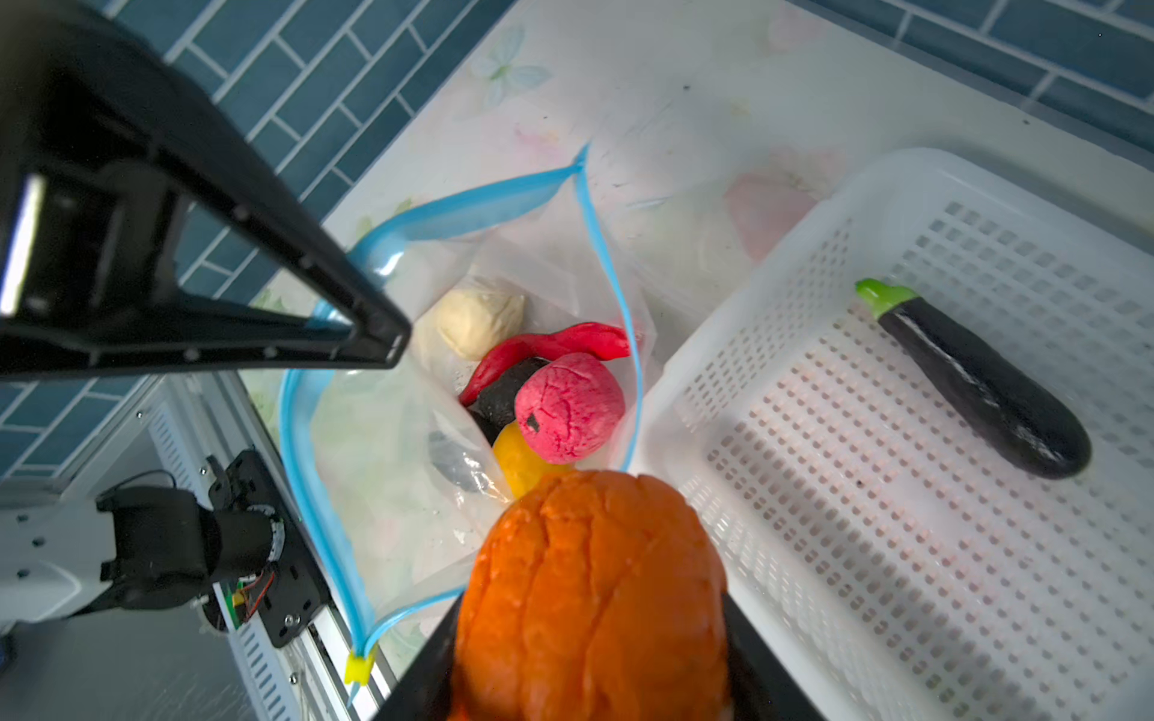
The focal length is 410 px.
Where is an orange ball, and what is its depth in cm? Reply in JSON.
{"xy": [591, 624], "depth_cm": 6.8}
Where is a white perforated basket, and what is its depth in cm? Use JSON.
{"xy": [943, 587], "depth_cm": 28.4}
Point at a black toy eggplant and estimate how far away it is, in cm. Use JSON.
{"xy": [1016, 414], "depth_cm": 25.8}
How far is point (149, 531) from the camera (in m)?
0.31
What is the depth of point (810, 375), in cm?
33.7
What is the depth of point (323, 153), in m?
0.52
